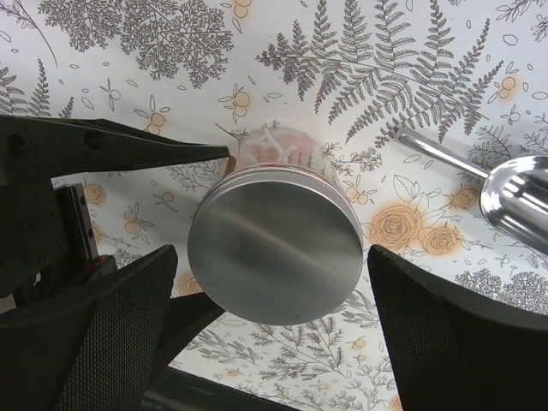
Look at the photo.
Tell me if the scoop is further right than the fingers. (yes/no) Yes
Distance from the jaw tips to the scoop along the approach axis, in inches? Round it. About 3 in, forward only.
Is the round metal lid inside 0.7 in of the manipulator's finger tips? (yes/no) Yes
